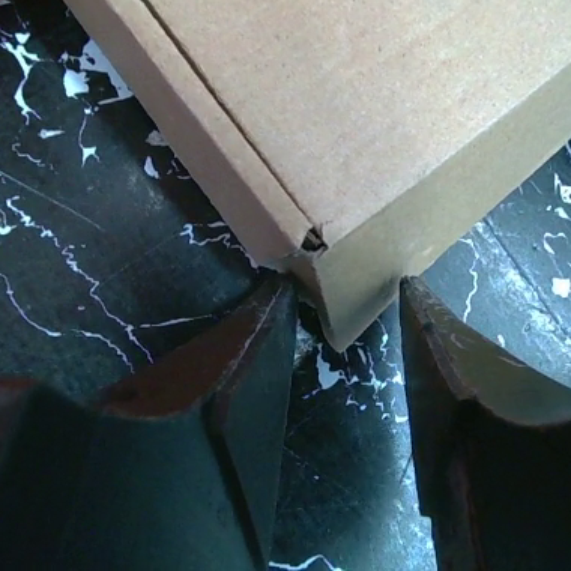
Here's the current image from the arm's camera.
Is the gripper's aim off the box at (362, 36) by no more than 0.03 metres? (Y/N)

N

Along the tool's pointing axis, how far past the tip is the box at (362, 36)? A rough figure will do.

About 1 inch along the axis.

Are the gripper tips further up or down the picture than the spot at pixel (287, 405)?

In the picture, the gripper tips appear further up.

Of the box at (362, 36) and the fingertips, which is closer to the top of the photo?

The box at (362, 36) is closer to the top edge than the fingertips.

